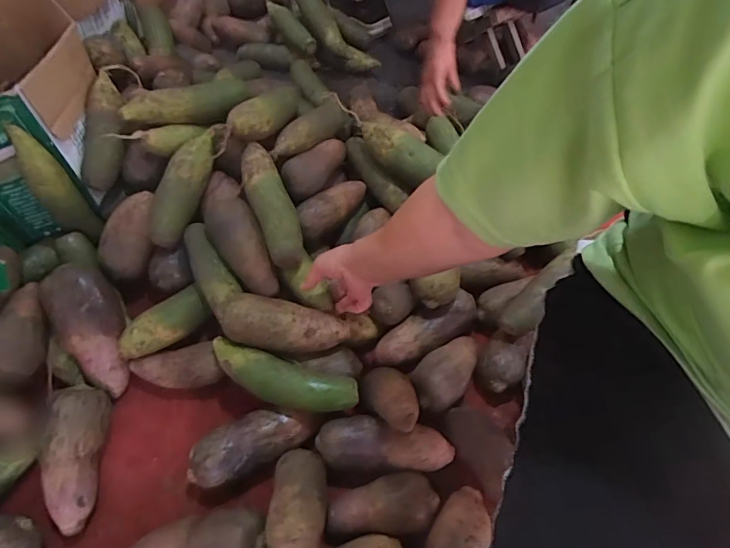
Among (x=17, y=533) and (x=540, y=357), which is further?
(x=17, y=533)

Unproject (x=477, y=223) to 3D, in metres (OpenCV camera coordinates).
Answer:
(0.082, -0.037, 0.322)

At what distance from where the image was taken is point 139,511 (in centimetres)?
55.3

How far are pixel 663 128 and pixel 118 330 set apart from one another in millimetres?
662

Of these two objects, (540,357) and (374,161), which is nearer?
(540,357)

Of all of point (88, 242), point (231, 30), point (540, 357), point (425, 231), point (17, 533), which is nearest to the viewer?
point (540, 357)

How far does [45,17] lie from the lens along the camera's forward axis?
0.781 metres

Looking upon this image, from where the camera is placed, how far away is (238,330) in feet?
1.872

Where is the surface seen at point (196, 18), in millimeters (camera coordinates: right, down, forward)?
(-417, -633, 1096)

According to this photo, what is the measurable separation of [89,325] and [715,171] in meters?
0.680

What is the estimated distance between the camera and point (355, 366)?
0.623 meters

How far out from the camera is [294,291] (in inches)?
26.17

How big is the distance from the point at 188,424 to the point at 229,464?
0.367 feet

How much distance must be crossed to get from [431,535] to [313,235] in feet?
1.435

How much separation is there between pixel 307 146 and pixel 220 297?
30.2cm

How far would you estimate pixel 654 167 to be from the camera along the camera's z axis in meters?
0.195

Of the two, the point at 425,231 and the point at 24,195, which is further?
the point at 24,195

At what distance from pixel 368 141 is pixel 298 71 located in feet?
1.331

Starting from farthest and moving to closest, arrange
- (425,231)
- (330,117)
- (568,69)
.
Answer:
(330,117)
(425,231)
(568,69)

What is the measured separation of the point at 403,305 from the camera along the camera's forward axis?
0.641 meters

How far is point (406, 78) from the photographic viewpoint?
1.126 m

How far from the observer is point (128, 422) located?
630 millimetres

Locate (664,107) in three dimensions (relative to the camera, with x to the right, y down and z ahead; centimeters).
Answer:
(11.9, -6.6, 17.6)
